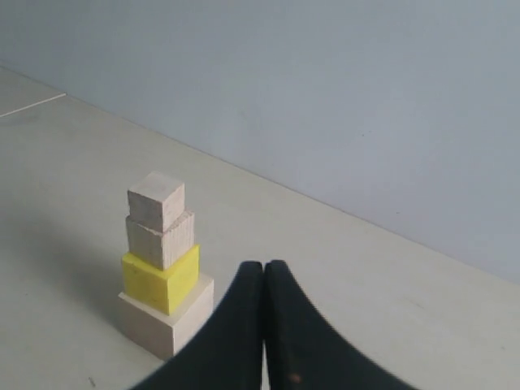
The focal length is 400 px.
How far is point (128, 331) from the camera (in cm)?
49.4
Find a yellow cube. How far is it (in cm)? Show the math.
Position in the image: (159, 288)
Edges: (124, 286), (197, 278)
Size in the image = √((197 - 124)² + (286 - 278)²) = 73 px
True size ≈ 8.1 cm
Distance = focal length × true size / size in the image = 400 × 8.1 / 73 = 44.4 cm
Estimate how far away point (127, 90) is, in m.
0.94
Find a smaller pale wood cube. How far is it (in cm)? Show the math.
Position in the image: (156, 199)
Edges: (128, 190), (183, 211)
Size in the image = √((183 - 128)² + (211 - 190)²) = 59 px
True size ≈ 6.0 cm
Distance = focal length × true size / size in the image = 400 × 6.0 / 59 = 40.7 cm
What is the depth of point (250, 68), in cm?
73.0
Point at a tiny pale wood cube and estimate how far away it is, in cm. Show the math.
Position in the image: (154, 247)
Edges: (128, 244), (193, 238)
Size in the image = √((193 - 128)² + (244 - 238)²) = 65 px
True size ≈ 6.7 cm
Distance = focal length × true size / size in the image = 400 × 6.7 / 65 = 41.2 cm
